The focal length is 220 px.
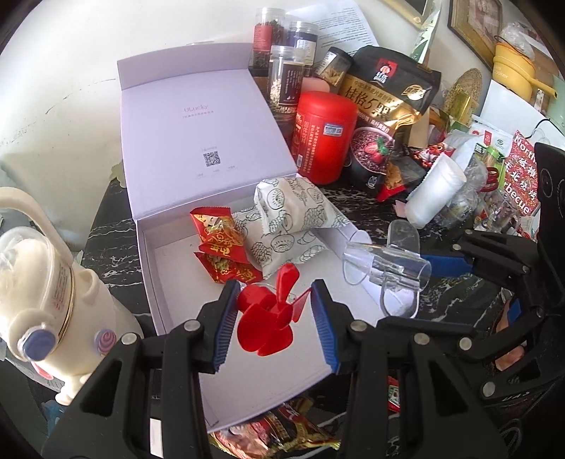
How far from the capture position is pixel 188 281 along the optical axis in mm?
228

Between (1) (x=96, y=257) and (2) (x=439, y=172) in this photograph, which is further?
(2) (x=439, y=172)

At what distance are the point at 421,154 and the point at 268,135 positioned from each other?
0.312 metres

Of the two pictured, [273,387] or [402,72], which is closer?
[273,387]

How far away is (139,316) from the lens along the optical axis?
0.191 m

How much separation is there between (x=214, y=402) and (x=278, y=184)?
9.24 inches

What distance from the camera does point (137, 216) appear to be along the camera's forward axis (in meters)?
0.209

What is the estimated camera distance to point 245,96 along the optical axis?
0.296 metres

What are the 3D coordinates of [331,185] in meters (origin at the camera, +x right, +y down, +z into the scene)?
(0.103, -0.075, 0.390)

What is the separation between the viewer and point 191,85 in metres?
0.269

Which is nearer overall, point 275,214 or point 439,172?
point 275,214

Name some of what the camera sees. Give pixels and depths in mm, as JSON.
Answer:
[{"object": "red propeller", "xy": [268, 325], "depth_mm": 94}]

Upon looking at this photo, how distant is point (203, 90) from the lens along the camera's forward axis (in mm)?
274

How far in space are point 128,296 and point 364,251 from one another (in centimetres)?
25.2

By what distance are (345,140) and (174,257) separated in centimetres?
30.9

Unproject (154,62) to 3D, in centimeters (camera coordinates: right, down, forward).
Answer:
(-18.5, -24.8, 21.9)

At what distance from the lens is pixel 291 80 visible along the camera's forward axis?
288mm

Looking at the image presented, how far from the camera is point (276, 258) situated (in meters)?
0.223
